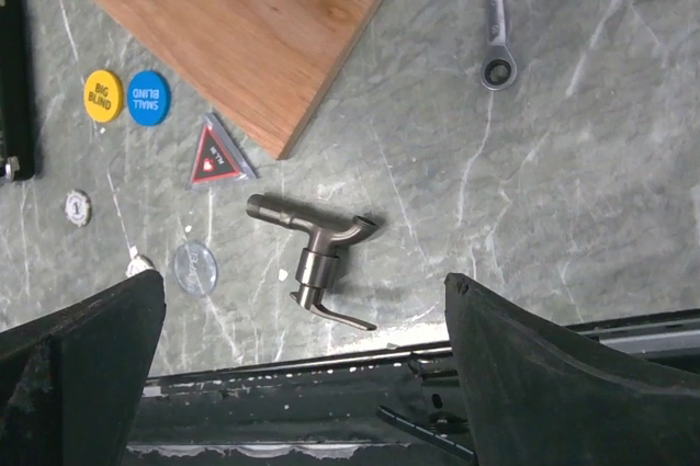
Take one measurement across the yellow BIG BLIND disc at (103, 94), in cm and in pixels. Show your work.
Physical span: about 4.9 cm
Edge pixels: (103, 70), (103, 122)
Span in pixels = 122 - 70 = 52 px
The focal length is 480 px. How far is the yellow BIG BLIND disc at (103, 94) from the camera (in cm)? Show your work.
Depth = focal length * physical span / span in pixels = 480 * 4.9 / 52 = 45.2 cm
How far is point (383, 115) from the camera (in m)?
0.34
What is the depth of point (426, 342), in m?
0.35
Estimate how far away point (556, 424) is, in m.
0.08
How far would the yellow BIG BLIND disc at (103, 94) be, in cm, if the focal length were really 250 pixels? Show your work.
Depth = focal length * physical span / span in pixels = 250 * 4.9 / 52 = 23.6 cm
